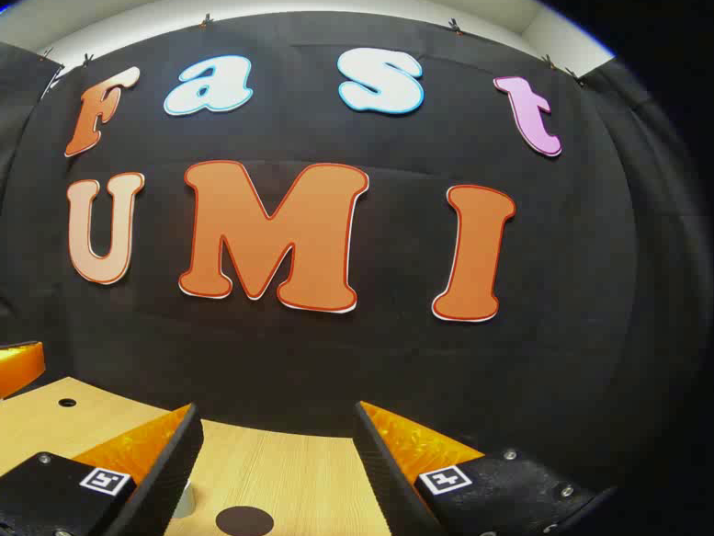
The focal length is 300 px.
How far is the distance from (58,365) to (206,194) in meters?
0.681

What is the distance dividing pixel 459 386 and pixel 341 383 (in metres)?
0.258

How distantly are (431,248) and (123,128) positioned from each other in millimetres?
766

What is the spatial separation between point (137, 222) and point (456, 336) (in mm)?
696

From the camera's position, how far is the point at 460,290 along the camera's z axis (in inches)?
21.31

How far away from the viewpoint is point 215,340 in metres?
0.513

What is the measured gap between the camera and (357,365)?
54.1cm

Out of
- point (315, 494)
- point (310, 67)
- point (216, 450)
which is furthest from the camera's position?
point (310, 67)

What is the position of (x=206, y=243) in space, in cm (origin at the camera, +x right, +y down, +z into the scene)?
(-27.3, -5.5, 49.2)

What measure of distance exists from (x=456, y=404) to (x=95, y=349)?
0.875 m

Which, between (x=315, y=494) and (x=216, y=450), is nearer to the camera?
(x=315, y=494)

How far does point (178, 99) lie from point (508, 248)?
80.9 centimetres

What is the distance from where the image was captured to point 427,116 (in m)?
0.552

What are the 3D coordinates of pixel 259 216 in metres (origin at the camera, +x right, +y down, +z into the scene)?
(-0.168, -0.106, 0.499)

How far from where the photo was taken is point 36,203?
420 millimetres

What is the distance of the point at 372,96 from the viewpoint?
0.545m

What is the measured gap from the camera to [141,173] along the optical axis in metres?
0.479

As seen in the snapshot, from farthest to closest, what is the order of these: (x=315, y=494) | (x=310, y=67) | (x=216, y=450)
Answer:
(x=310, y=67) > (x=216, y=450) > (x=315, y=494)

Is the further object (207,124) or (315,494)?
(207,124)

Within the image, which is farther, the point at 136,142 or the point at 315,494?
the point at 136,142

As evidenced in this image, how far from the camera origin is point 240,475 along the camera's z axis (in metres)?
0.395

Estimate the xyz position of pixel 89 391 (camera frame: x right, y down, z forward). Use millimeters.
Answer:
(-709, 393, 499)

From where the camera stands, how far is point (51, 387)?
422mm
